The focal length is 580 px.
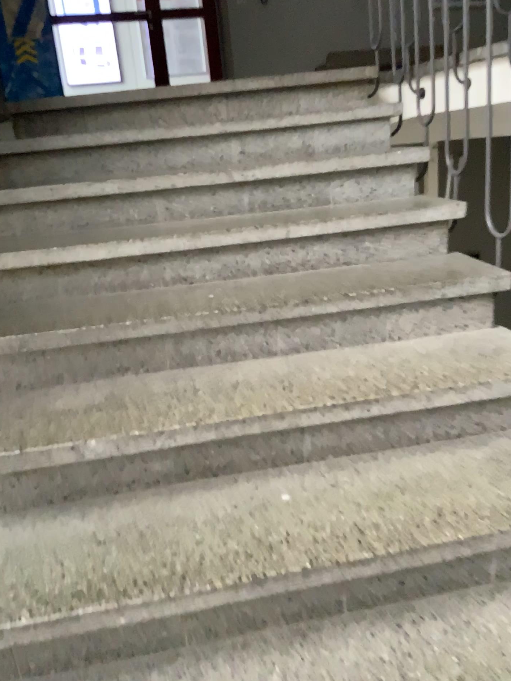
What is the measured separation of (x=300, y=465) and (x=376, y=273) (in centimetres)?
64

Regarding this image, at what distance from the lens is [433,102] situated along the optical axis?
74.5 inches

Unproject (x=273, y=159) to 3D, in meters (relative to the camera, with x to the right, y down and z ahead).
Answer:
(0.07, -0.67, 2.14)

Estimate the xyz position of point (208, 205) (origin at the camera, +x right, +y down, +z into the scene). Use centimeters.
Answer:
(-16, -47, 200)

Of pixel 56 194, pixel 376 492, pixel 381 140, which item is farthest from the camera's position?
pixel 381 140

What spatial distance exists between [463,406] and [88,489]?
88 cm

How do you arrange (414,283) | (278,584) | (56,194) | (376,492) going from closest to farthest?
(278,584) → (376,492) → (414,283) → (56,194)

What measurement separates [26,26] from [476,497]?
363 centimetres

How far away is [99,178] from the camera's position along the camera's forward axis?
2154mm

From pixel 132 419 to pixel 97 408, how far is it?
12cm

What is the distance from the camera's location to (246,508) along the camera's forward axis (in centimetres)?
124

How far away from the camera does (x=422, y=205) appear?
1.91 meters

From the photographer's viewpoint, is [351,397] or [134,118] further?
[134,118]

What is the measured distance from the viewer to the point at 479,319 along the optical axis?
5.40ft

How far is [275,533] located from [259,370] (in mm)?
485

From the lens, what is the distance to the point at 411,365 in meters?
1.47

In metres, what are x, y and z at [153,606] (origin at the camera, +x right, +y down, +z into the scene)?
(-0.18, 0.47, 1.04)

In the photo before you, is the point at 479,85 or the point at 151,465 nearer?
the point at 151,465

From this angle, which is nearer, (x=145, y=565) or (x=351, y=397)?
(x=145, y=565)

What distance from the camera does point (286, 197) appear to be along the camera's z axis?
6.65 feet

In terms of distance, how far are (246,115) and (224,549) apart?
5.68 feet

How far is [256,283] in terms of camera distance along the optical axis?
5.48 ft

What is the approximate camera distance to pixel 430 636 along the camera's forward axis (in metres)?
1.08
